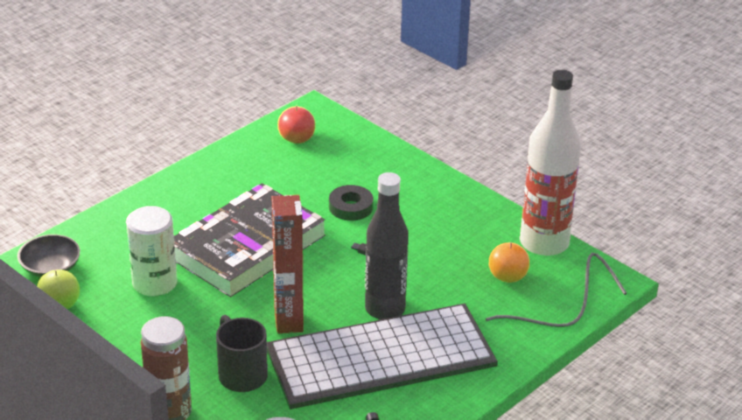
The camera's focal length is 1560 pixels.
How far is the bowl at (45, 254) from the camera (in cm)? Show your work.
Actual size ≈ 9.1 cm
Edge pixels: (19, 260), (80, 248)
Size in the image = √((80 − 19)² + (260 − 248)²) = 62 px
Distance = focal length × actual size / size in the image = 1560 × 9.1 / 62 = 229.0 cm
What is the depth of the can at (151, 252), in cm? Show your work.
Actual size ≈ 13.4 cm
Edge pixels: (148, 206), (155, 296)
Size in the image = √((155 − 148)² + (296 − 206)²) = 90 px
Distance = focal length × actual size / size in the image = 1560 × 13.4 / 90 = 232.3 cm
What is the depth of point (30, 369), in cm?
172.1
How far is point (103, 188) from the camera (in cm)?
360.3
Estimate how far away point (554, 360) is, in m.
2.201
